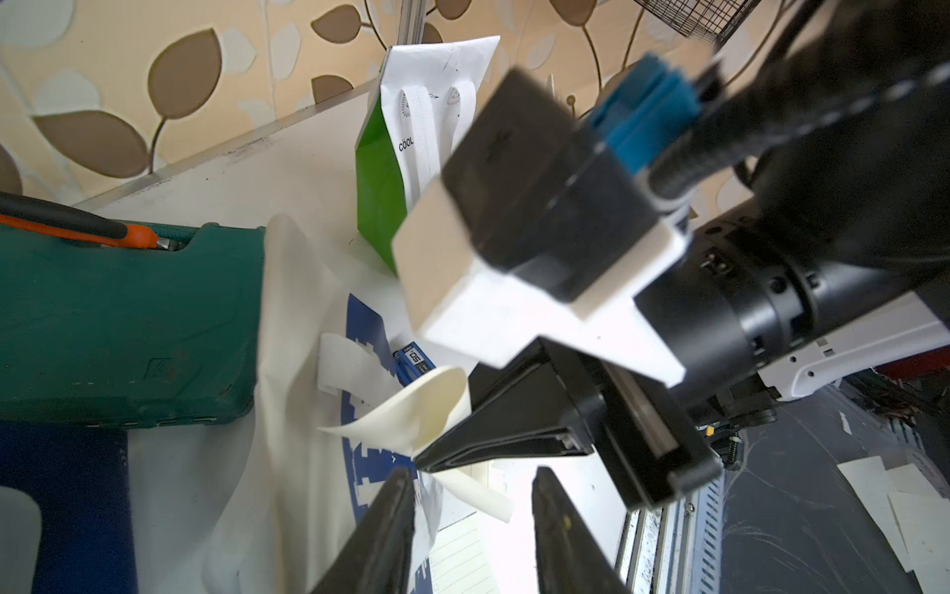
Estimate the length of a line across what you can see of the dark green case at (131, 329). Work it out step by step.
Physical size ≈ 15.4 cm
Edge pixels: (131, 249), (131, 426)
Apparent size = 426 - 249 = 177 px
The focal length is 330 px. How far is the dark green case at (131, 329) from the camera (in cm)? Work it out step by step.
Depth = focal length × physical size / apparent size = 330 × 15.4 / 177 = 28.7 cm
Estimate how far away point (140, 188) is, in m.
0.416
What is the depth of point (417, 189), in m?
0.347
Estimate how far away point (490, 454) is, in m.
0.152
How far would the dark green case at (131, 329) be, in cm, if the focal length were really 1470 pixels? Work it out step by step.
Depth = focal length × physical size / apparent size = 1470 × 15.4 / 177 = 127.9 cm
